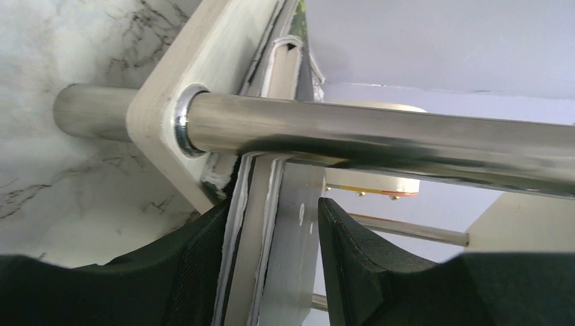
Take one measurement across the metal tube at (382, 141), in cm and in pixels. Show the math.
Real size ≈ 2.2 cm
Opposite edges: (379, 172), (386, 110)
Apparent size = sqrt((386 - 379)^2 + (172 - 110)^2) = 62 px
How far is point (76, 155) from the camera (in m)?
0.143
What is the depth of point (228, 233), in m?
0.116
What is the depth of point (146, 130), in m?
0.106
